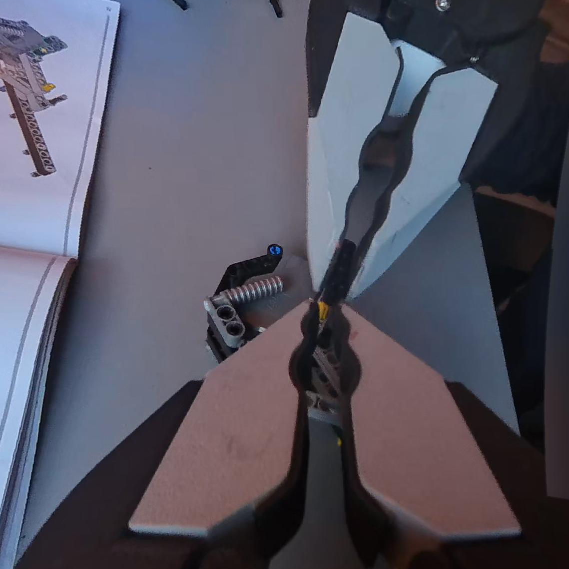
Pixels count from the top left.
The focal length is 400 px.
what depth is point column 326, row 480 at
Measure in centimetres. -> 16.6
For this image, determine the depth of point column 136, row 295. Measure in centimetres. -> 19.5
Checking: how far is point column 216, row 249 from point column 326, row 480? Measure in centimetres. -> 12.7
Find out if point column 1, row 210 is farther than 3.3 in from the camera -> Yep
